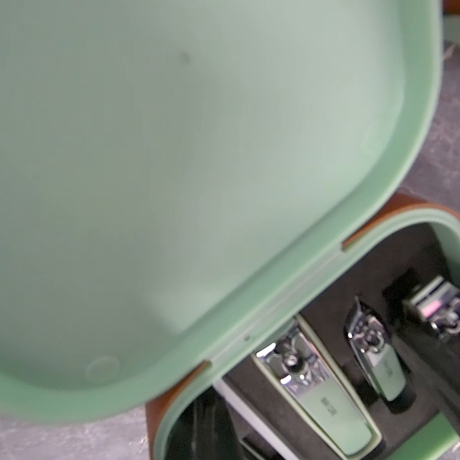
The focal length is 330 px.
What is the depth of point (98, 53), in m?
0.06
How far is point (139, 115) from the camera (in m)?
0.07
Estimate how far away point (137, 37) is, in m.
0.06
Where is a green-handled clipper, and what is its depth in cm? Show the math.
Location: (297, 365)
Opposite edges: (297, 411), (343, 377)
Size in the image = √((343 - 297)² + (411 - 377)²) = 57 px
Real size ≈ 1.8 cm
Distance = focal length · real size / size in the image = 330 · 1.8 / 57 = 10.4 cm
